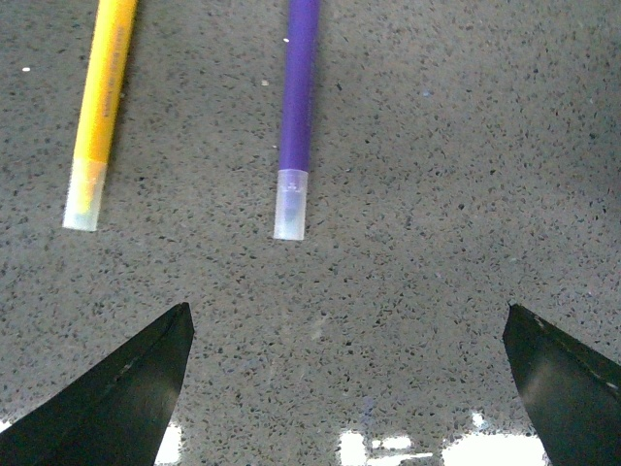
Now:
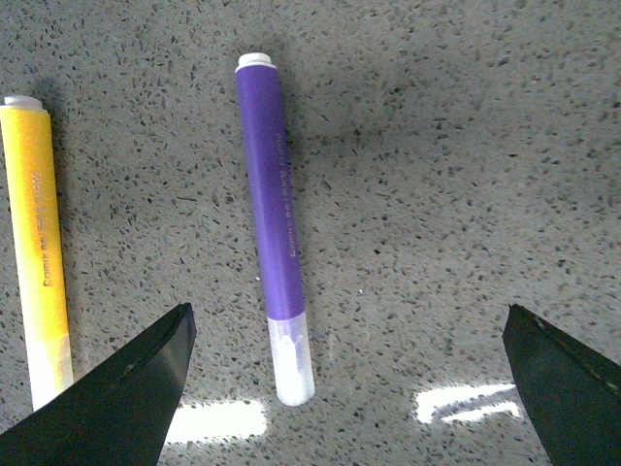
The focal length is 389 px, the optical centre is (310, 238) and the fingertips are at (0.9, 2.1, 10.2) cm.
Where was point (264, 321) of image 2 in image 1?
[272, 181]
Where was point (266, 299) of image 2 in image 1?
[279, 157]
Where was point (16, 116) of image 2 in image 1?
out of view
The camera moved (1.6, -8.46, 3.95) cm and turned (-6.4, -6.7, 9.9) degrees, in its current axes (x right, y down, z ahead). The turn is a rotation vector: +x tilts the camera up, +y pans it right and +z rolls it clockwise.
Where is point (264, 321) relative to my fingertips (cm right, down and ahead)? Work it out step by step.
Match in image 1: (272, 181)
Lens distortion: small
With the camera's turn undone = (272, 181) rotated by (6.4, 6.7, -9.9) degrees = (304, 140)
Disparity in y = 140 - 321 = -181 px
Pixels from centre = 140 - 238 = -98 px
Depth = (focal length * move down - pixels from centre * move ahead) / disparity = (389 * (-8.46) - (-98) * 3.95) / (-181) = (-3290.94 - (-387.1)) / (-181) = -2903.84 / (-181) = 16.0 cm
Right of the camera = (x - centre x) * depth / focal length = (264 - 310) * 16.0 / 389 = -1.9 cm
Down from the camera = (y - centre y) * depth / focal length = (321 - 238) * 16.0 / 389 = 3.4 cm
Offset = (right, down, depth) - fingertips = (-1.9, 3.4, 16.0) - (0.9, 2.1, 10.2) = (-2.8, 1.3, 5.8) cm
Between the fingers? no
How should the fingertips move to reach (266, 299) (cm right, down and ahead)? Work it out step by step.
Match in image 1: (279, 157)
Lens distortion: small
With the camera's turn undone = (279, 157) rotated by (6.4, 6.7, -9.9) degrees = (307, 114)
Disparity in y = 114 - 299 = -185 px
Pixels from centre = 114 - 238 = -124 px
Depth = (focal length * move down - pixels from centre * move ahead) / disparity = (389 * (-8.46) - (-124) * 3.95) / (-185) = (-3290.94 - (-489.8)) / (-185) = -2801.14 / (-185) = 15.1 cm
Right of the camera = (x - centre x) * depth / focal length = (266 - 310) * 15.1 / 389 = -1.7 cm
Down from the camera = (y - centre y) * depth / focal length = (299 - 238) * 15.1 / 389 = 2.4 cm
Offset = (right, down, depth) - fingertips = (-1.7, 2.4, 15.1) - (0.9, 2.1, 10.2) = (-2.6, 0.3, 4.9) cm
Between the fingers? no
